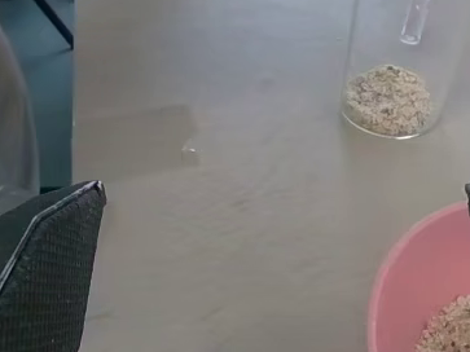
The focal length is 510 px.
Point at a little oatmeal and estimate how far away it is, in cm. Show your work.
Location: (389, 100)
Edge pixels: (343, 100), (430, 100)
Size in the image = 430 − 343 = 87 px
Actual size ≈ 5.2 cm
Distance = focal length × actual size / size in the image = 510 × 5.2 / 87 = 30.5 cm
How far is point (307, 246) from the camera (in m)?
0.252
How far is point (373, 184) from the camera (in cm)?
28.1
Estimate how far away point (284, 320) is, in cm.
22.2
